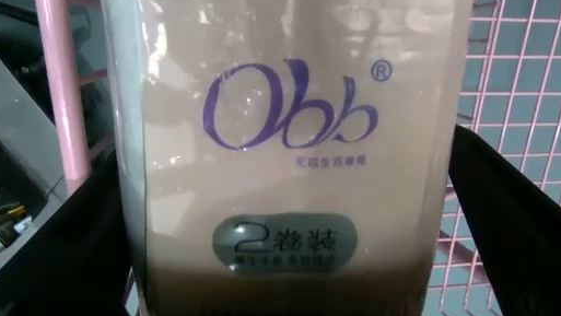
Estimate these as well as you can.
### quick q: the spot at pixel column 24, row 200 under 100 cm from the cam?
yep

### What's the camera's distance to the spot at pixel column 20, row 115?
Somewhere near 56.0 cm.

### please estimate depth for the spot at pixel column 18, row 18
Close to 62.6 cm.

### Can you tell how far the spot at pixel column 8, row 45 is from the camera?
The depth is 55.9 cm.

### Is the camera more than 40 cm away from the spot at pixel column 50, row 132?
yep

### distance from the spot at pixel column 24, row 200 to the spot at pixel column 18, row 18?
~32.9 cm

